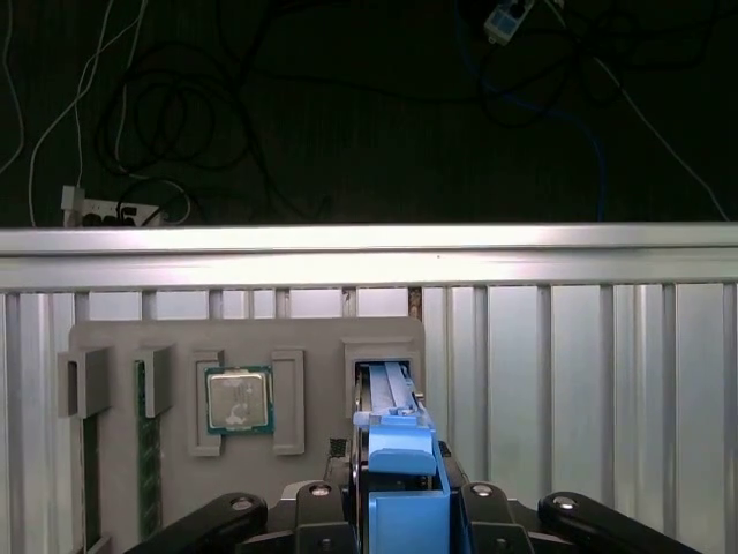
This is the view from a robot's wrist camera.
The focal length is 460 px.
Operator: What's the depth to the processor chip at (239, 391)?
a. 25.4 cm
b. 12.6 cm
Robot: a
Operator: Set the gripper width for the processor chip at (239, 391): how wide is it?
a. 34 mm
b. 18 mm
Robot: a
